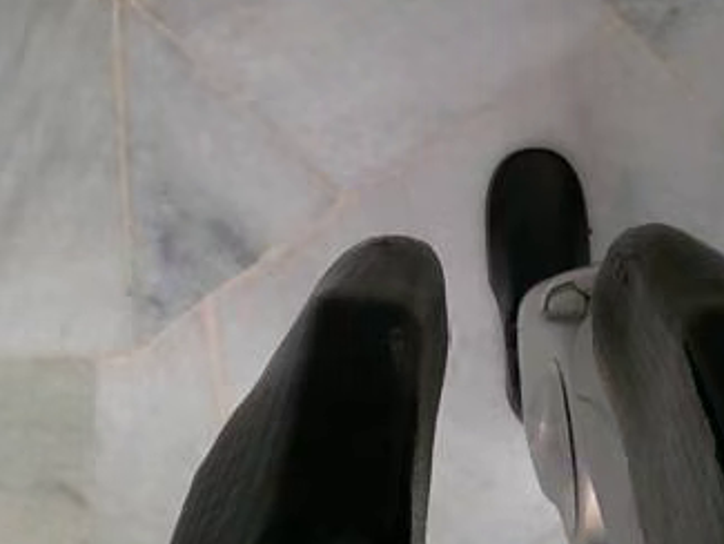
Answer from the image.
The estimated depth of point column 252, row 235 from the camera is 67.5 centimeters.
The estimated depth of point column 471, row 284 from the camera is 65.6 centimeters.
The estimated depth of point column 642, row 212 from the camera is 63.1 centimeters.
